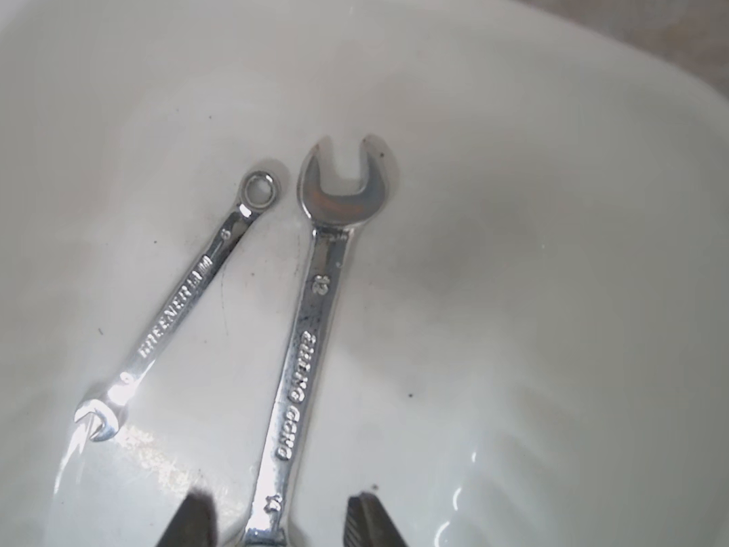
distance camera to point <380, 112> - 0.14 meters
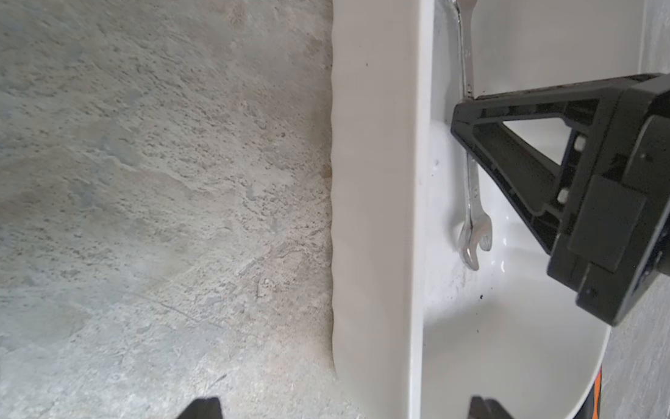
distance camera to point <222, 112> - 0.15 meters
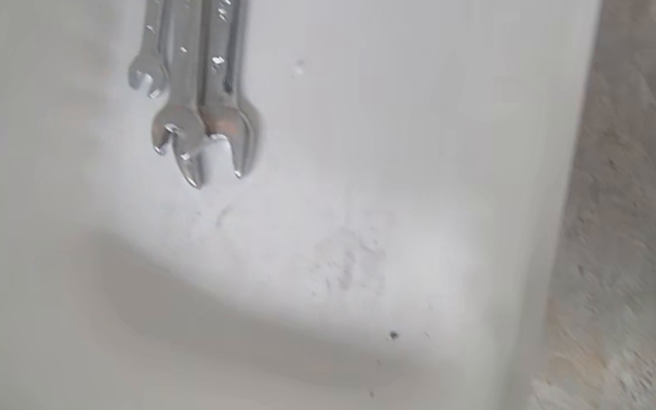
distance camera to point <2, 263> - 0.19 meters
